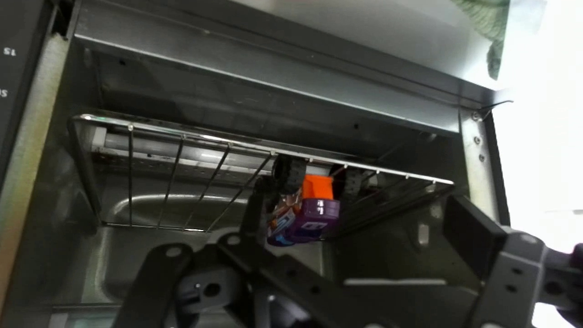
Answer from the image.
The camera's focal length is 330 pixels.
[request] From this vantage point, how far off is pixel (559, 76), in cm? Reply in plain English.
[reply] Looking through the camera, pixel (559, 76) is about 20.5 cm away.
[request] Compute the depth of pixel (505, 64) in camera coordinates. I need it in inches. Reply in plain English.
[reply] Pixel (505, 64) has a depth from the camera of 7.7 in.
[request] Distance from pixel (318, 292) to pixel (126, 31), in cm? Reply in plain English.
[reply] Straight-line distance, pixel (126, 31) to pixel (318, 292): 15.6 cm.
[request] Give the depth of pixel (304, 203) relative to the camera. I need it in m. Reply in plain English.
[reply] Pixel (304, 203) is at a depth of 0.193 m.
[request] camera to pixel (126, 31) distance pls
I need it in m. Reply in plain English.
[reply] From where the picture was taken, pixel (126, 31) is about 0.165 m away.
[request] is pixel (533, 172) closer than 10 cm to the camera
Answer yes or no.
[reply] no
